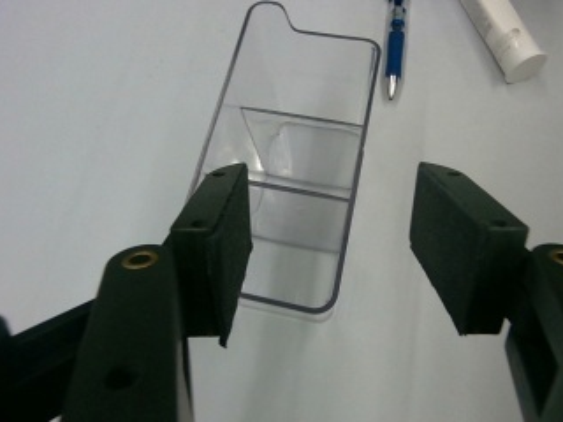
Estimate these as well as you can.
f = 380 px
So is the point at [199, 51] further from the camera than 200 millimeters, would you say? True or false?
True
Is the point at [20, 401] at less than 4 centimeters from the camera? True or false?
False
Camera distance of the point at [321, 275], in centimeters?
The point at [321, 275] sits about 23.3 centimeters away.
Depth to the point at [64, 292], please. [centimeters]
I'd estimate 24.9 centimeters.
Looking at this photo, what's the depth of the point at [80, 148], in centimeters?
The camera is 28.0 centimeters from the point at [80, 148].
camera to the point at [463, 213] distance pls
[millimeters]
About 80 millimeters.
